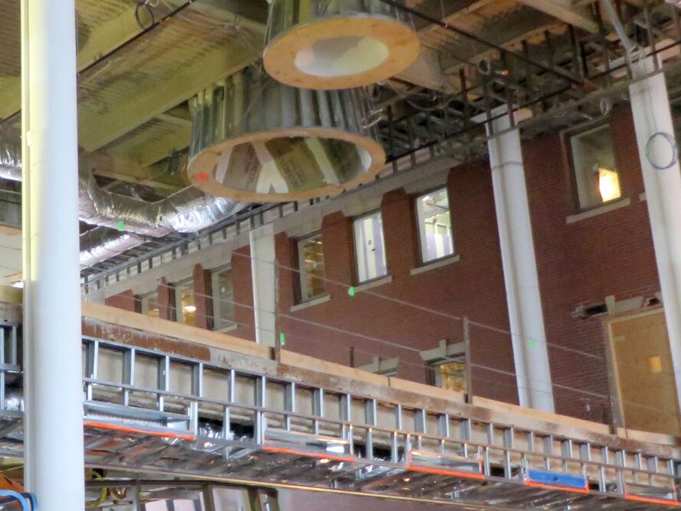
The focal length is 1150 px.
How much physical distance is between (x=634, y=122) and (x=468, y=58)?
2.83 m

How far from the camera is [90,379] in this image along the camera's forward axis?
31.7 feet

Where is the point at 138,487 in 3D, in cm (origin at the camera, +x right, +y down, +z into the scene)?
(-284, 327, 1588)

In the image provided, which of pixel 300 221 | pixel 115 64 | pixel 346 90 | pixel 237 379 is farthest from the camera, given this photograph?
pixel 300 221

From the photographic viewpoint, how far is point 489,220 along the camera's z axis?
69.9ft

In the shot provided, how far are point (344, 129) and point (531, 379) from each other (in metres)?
5.95

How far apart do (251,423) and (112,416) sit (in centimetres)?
226

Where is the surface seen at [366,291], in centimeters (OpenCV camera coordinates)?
(49, 72, 2299)

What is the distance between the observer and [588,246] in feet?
66.2

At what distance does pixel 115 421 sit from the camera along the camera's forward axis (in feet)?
32.1

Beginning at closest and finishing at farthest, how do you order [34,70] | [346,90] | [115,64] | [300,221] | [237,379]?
[34,70] → [237,379] → [346,90] → [115,64] → [300,221]

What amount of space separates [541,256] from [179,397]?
37.4ft

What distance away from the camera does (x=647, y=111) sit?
18.1m

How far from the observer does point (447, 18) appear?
62.2 ft

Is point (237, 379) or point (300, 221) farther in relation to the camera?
point (300, 221)

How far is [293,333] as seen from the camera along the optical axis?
24.2 metres

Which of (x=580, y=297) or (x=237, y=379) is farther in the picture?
(x=580, y=297)

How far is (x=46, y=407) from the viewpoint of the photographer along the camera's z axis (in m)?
8.52

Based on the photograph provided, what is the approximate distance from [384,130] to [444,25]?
14.3ft

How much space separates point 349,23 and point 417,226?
10208 millimetres

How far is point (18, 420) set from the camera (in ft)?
30.2

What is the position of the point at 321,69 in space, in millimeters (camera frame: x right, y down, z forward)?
(-245, -2236, 13935)

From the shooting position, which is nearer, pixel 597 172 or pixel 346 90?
pixel 346 90
